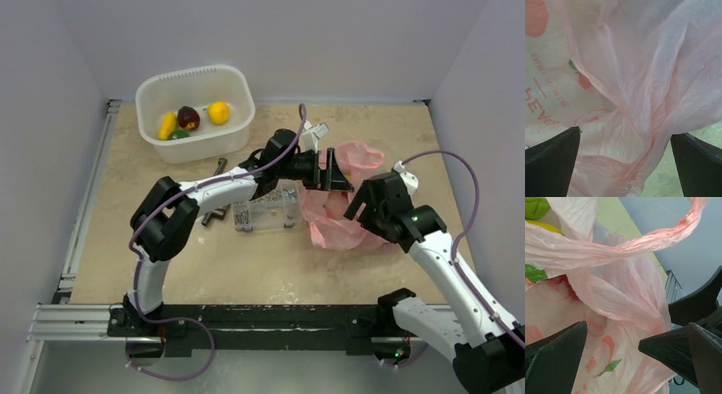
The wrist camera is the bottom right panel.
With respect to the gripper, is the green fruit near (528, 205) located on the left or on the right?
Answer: Looks like left.
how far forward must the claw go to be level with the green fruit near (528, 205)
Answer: Estimated 18.5cm.
